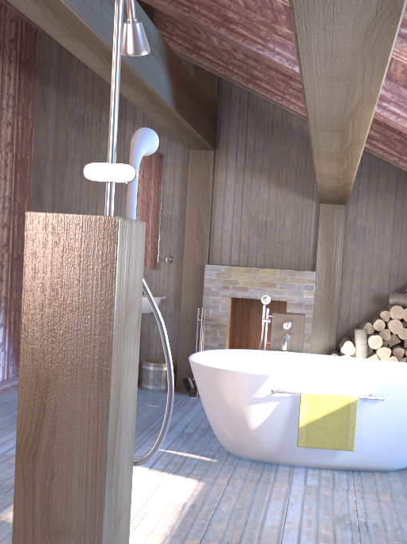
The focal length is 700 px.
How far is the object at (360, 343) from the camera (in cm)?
671.6
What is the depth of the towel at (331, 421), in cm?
450.2
